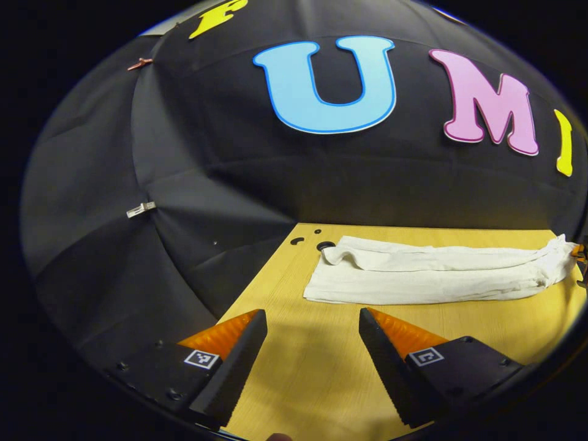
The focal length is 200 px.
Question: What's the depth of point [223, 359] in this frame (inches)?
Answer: About 2.9 inches.

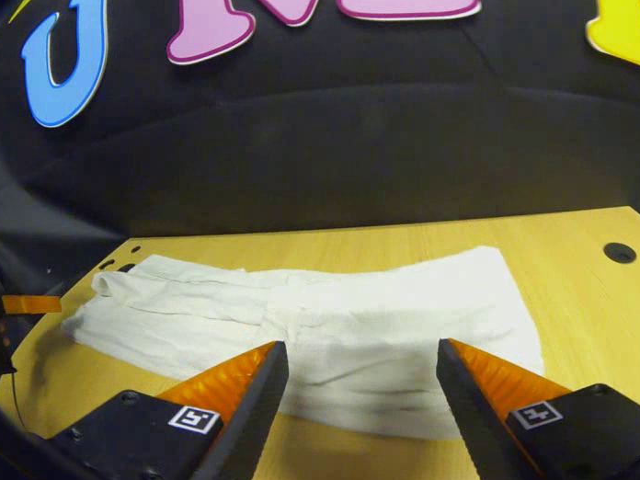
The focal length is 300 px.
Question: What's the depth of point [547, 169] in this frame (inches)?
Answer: About 13.1 inches.

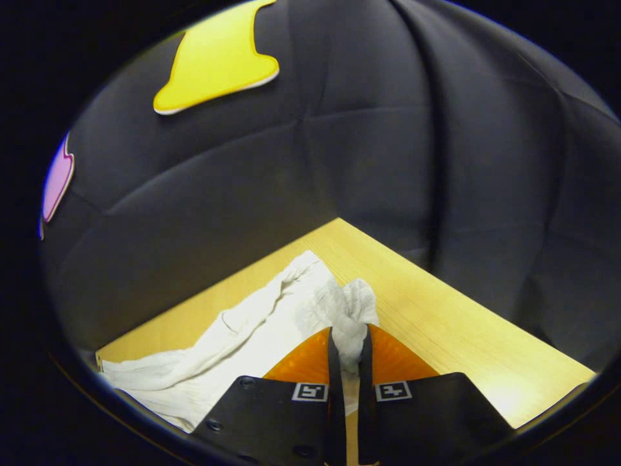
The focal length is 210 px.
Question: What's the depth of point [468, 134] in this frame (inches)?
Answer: About 9.6 inches.

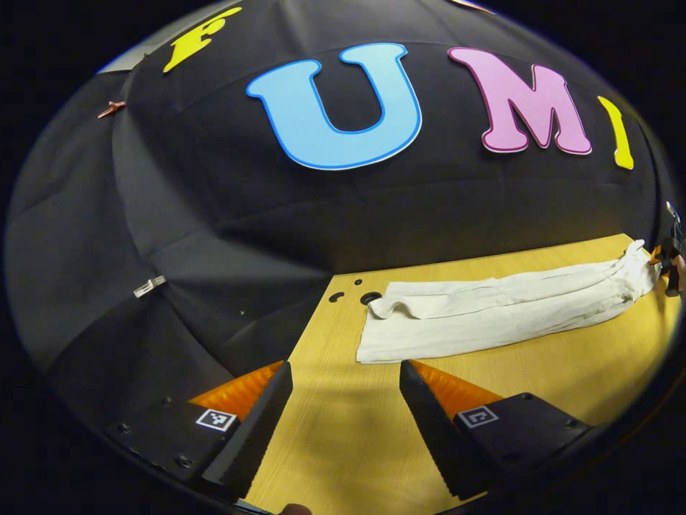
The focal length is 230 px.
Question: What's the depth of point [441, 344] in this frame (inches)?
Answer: About 13.8 inches.

